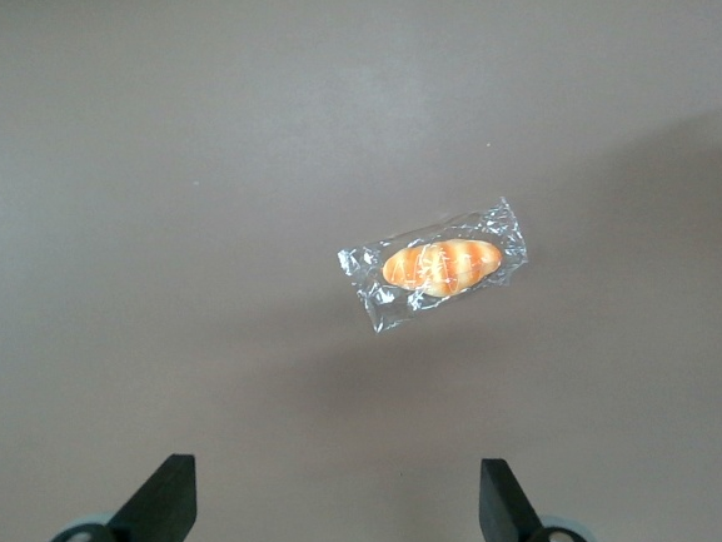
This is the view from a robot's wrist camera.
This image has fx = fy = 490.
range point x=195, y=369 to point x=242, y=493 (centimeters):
18.1
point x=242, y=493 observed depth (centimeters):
63.8
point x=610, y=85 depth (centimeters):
52.9
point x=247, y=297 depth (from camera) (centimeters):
58.8
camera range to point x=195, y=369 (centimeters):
60.9
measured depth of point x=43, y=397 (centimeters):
62.3
